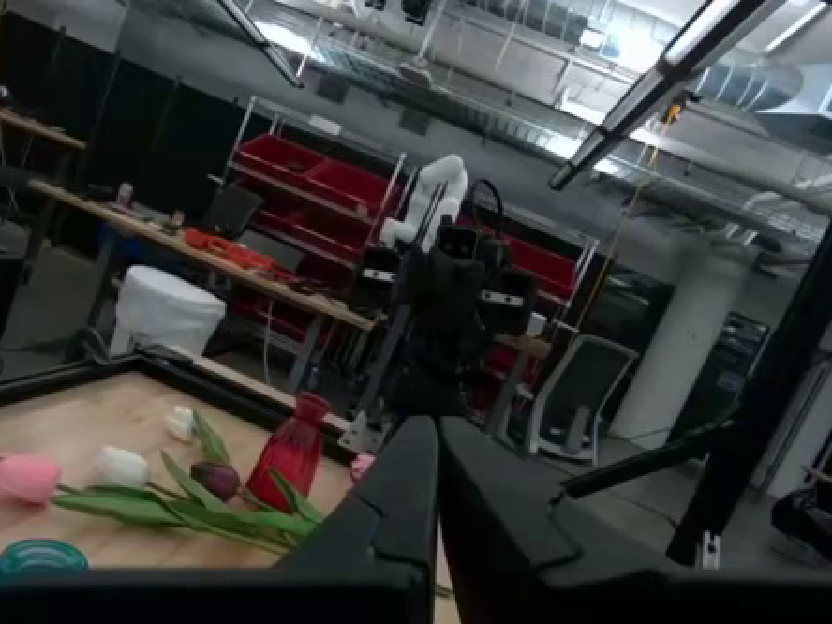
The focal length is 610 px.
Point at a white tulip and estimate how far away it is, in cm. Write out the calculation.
Location: (124, 469)
Edges: (96, 459), (148, 476)
Size in pixels = sqrt((148 - 96)**2 + (476 - 459)**2) = 55 px
True size ~ 4.3 cm
Depth = focal length * true size / size in pixels = 610 * 4.3 / 55 = 47.7 cm
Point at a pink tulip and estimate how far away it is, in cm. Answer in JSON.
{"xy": [29, 475], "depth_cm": 43.5}
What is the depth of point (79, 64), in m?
4.185
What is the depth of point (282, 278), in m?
3.027
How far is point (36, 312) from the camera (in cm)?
331.6
